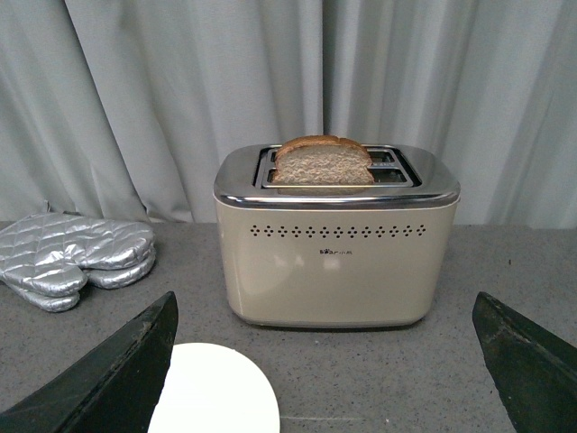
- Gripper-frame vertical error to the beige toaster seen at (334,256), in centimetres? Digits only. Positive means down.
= 14.4
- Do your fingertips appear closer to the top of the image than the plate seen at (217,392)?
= yes
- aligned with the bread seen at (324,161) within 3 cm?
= no
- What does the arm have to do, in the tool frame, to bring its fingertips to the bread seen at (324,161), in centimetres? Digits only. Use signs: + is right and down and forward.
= 2.5, 5.5, 25.5
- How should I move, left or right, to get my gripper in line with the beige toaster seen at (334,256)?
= right
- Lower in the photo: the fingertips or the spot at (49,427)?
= the spot at (49,427)
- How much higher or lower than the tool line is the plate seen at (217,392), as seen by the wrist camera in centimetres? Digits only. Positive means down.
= 26.2
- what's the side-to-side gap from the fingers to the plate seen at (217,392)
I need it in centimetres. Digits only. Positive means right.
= -8.1
